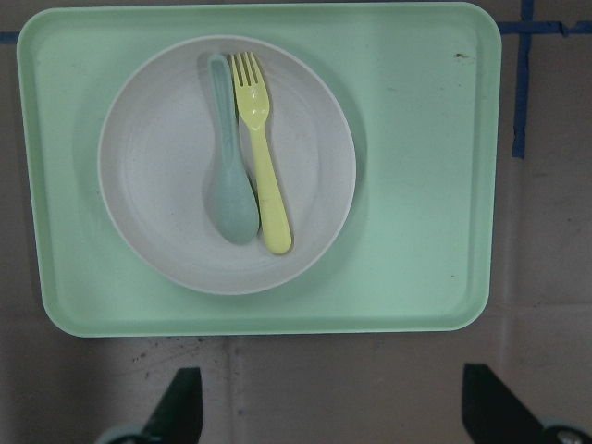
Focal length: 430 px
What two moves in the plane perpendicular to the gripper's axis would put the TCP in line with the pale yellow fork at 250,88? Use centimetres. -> Aligning the claw with the pale yellow fork at 250,88 in gripper coordinates takes 5.0 cm to the left and 14.6 cm up.
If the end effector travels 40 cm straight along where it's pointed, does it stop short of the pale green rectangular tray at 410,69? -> no
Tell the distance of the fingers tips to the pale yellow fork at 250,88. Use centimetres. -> 24.4 cm in a straight line.
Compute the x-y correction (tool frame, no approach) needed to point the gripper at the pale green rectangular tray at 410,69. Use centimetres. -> About 7.8 cm to the right and 16.4 cm up.
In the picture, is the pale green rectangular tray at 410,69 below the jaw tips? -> No.
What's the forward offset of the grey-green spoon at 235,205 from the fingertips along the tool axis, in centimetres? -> The grey-green spoon at 235,205: 20.1 cm.
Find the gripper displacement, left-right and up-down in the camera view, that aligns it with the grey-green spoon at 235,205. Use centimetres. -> The offset is 6.5 cm to the left and 5.4 cm up.
